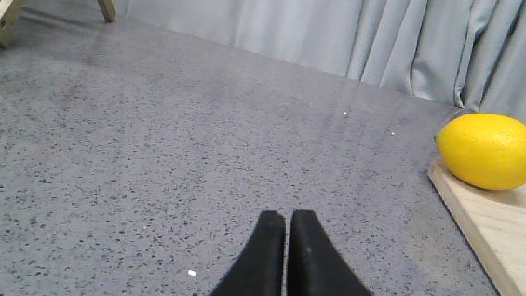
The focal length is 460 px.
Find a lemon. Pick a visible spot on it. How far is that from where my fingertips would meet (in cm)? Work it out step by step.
Where the fingertips would meet: at (287, 243), depth ≈ 11.6 cm
Lemon: at (491, 150), depth ≈ 38.2 cm
Forward = object depth - fingertip depth = 38.2 - 11.6 = 26.6 cm
Right of the fingertips ≈ 16.7 cm
Down from the fingertips ≈ -0.2 cm
Straight-line distance = √(forward² + right² + down²) = √(26.6² + 16.7² + (-0.2)²) = 31.4 cm
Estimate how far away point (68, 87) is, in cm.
43.1
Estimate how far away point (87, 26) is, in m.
0.65
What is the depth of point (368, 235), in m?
0.32
